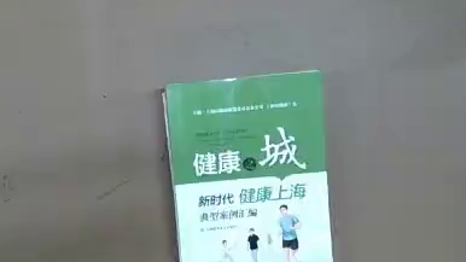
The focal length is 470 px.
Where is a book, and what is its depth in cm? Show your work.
Location: (248, 156)
Opposite edges: (174, 188), (327, 176)
Size in pixels = √((327 - 174)² + (188 - 176)²) = 153 px
True size ≈ 17.2 cm
Distance = focal length · true size / size in pixels = 470 · 17.2 / 153 = 52.8 cm
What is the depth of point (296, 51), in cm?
55.5
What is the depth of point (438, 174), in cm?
56.7
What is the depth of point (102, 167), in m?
0.57
